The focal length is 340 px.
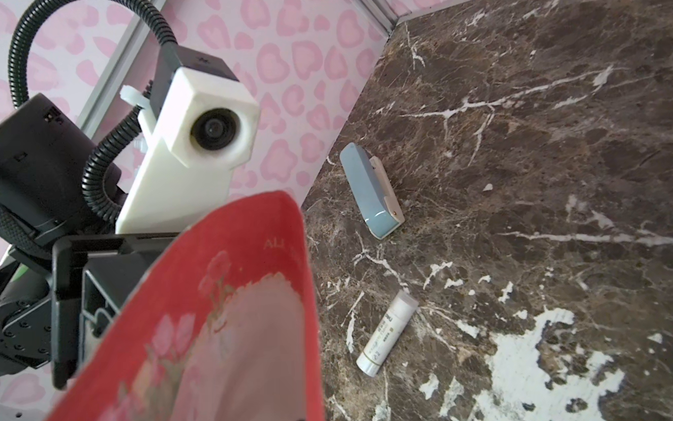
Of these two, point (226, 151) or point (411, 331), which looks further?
point (411, 331)

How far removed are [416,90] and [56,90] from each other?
1.929 ft

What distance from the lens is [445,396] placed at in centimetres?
34.0

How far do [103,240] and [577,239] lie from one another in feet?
1.182

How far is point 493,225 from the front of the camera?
1.247 ft

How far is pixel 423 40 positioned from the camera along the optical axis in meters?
0.628

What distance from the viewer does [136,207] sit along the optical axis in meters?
0.147

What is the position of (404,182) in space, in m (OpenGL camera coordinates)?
(0.096, 0.037, -0.508)

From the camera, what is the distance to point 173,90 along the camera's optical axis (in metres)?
0.126

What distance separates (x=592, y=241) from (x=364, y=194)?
0.250 metres

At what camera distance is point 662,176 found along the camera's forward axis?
0.296 metres

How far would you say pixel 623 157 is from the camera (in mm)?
321

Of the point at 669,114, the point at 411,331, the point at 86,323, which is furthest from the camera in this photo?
the point at 411,331

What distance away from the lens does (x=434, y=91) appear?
545 millimetres

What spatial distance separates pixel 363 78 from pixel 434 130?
350 millimetres

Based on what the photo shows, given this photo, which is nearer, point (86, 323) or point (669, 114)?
point (86, 323)

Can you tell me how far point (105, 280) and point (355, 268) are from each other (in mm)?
408

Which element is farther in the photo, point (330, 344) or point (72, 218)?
point (330, 344)

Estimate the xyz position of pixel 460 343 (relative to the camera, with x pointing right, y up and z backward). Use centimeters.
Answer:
(12.2, -12.5, -35.2)

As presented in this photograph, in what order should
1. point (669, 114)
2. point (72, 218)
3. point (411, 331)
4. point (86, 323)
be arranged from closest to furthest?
point (86, 323) < point (72, 218) < point (669, 114) < point (411, 331)

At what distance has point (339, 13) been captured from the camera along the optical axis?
2.412 feet

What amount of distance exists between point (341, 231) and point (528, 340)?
1.017ft

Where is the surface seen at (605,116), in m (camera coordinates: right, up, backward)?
(0.254, 0.083, -0.347)
